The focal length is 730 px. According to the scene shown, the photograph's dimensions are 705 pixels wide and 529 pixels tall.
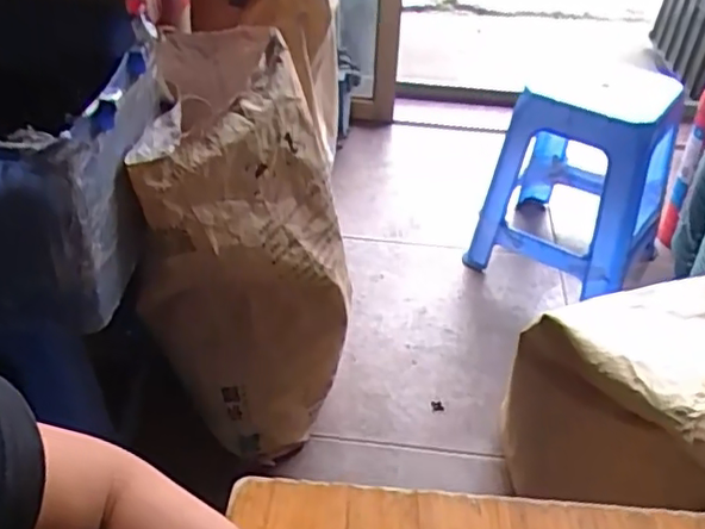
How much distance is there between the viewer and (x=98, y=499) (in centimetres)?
29.4

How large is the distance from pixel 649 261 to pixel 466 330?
545mm

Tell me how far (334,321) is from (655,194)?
930 mm

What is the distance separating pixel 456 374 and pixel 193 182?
722mm

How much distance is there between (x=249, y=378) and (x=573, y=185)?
1055mm

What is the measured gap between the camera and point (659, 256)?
1.781 metres

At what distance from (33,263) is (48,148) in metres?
0.180

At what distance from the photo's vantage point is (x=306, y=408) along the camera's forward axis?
1.220m

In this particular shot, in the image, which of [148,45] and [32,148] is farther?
[148,45]

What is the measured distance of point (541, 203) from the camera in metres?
1.946

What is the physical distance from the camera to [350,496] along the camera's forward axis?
36.9 cm

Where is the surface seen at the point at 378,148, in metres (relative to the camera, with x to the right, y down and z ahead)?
(0.067, -0.304, 1.912)

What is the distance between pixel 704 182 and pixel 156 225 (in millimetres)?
1171

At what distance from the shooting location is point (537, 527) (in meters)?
0.358

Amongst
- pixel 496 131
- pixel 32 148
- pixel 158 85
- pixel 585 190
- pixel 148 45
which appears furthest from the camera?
pixel 496 131

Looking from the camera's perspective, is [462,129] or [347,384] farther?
[462,129]

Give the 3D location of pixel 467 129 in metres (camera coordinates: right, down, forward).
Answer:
(0.336, -0.395, 2.133)

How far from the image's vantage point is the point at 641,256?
5.641 feet

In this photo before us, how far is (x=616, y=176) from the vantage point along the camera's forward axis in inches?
59.38

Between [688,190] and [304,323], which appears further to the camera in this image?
[688,190]

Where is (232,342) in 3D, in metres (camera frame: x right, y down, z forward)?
(-0.186, 0.121, 1.131)

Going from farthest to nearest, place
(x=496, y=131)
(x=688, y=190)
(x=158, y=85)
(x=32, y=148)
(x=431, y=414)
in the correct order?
(x=496, y=131)
(x=688, y=190)
(x=431, y=414)
(x=158, y=85)
(x=32, y=148)

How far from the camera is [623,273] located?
5.535 feet
